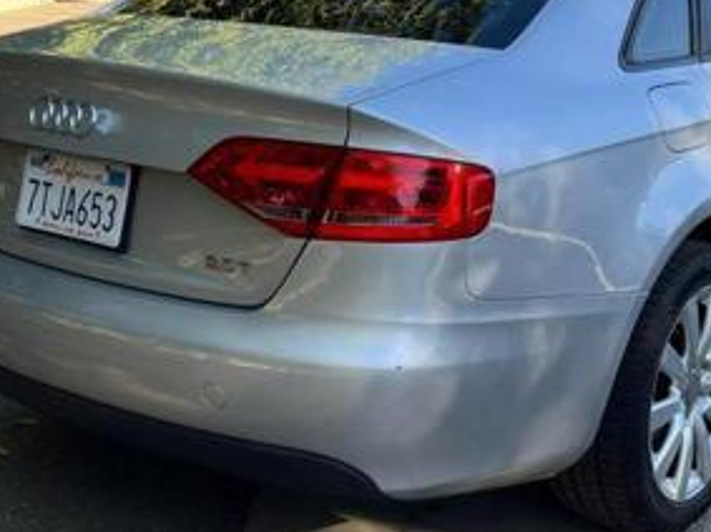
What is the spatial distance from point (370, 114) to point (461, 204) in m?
0.25

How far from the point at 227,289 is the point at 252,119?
1.16 ft

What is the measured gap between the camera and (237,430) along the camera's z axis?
8.73 feet

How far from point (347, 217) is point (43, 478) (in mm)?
1495

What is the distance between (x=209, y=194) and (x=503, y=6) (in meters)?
0.85

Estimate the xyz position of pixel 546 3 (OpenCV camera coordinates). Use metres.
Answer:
(0.44, -0.61, 2.96)

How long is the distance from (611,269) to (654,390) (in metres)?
0.37

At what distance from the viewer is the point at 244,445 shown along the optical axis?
2668 millimetres

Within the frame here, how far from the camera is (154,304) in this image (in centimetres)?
277

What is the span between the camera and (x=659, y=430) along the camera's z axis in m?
3.13

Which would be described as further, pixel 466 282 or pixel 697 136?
pixel 697 136

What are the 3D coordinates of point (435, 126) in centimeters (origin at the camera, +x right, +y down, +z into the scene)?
(16, -27, 252)

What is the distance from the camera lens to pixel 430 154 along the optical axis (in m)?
2.50

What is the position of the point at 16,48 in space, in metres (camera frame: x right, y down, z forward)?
(-0.80, -0.52, 3.13)

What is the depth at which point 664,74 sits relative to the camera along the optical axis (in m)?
3.06

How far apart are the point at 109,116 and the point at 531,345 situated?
102 cm

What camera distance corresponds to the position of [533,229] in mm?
2637

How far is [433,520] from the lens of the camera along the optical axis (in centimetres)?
337

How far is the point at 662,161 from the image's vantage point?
2932 mm
